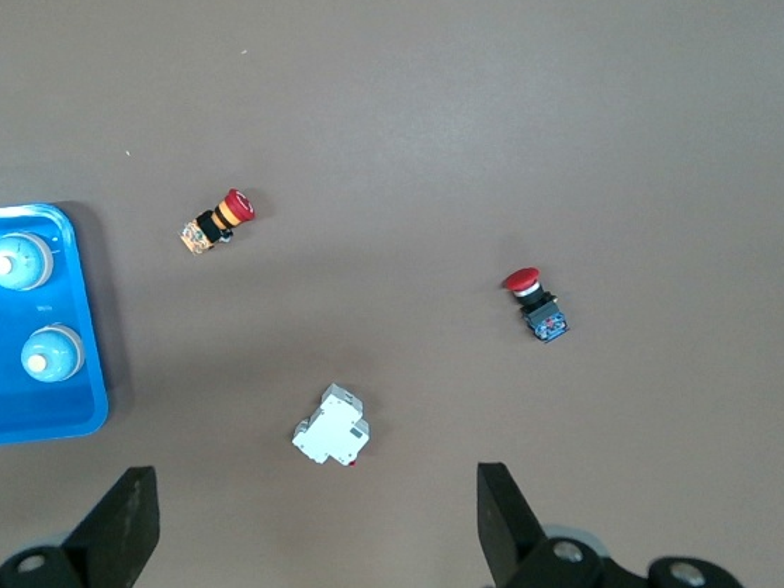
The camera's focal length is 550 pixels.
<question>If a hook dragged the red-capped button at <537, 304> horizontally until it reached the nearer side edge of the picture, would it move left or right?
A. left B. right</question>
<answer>B. right</answer>
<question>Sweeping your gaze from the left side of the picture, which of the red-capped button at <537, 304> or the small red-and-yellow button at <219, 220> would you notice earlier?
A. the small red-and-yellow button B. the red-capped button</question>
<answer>A. the small red-and-yellow button</answer>
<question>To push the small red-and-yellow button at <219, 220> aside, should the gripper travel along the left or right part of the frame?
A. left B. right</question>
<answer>A. left</answer>
